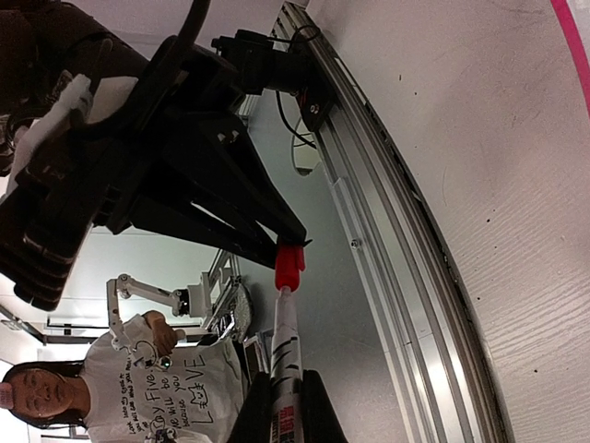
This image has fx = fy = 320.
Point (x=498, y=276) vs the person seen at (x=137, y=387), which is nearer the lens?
point (x=498, y=276)
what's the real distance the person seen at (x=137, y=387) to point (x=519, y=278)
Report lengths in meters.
around 0.985m
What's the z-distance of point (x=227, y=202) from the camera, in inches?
around 5.3in
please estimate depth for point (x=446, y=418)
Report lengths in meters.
around 0.215m
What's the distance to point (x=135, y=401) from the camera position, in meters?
around 0.768m
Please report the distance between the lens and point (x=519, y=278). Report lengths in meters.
around 0.185m
